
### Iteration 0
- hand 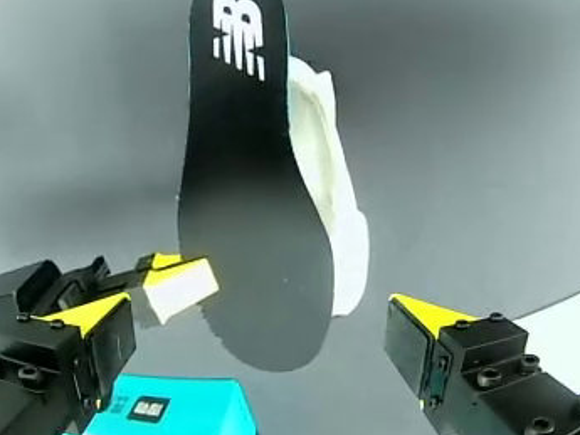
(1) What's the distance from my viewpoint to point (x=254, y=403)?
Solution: 52.9 centimeters
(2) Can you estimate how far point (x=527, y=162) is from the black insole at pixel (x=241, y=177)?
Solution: 38.7 centimeters
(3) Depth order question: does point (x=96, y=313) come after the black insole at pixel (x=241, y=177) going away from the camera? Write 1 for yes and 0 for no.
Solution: 0
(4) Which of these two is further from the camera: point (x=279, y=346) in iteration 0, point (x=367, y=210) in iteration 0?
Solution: point (x=367, y=210) in iteration 0

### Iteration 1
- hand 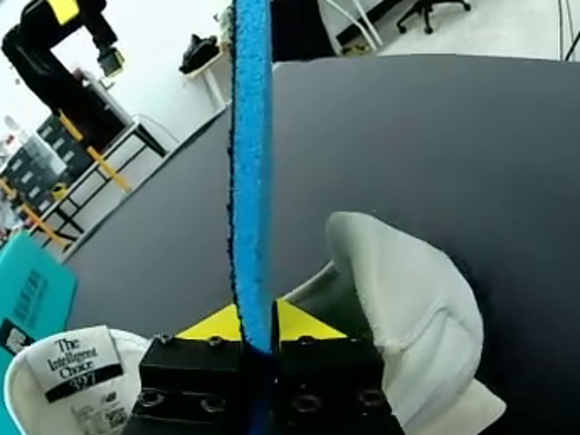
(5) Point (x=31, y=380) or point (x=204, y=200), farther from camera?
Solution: point (x=204, y=200)
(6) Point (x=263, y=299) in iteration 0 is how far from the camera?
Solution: 21.3 centimeters
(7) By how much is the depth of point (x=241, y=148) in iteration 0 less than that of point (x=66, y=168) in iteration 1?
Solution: 221.5 centimeters
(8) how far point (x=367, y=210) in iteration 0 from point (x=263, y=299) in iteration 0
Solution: 23.6 centimeters
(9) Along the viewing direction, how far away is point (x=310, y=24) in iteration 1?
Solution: 189.2 centimeters
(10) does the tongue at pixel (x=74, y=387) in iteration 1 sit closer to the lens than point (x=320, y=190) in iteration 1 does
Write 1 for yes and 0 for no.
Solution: 1
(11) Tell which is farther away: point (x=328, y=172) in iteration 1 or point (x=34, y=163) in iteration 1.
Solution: point (x=34, y=163) in iteration 1
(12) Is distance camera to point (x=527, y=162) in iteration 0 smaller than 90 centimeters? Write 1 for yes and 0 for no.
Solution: 1
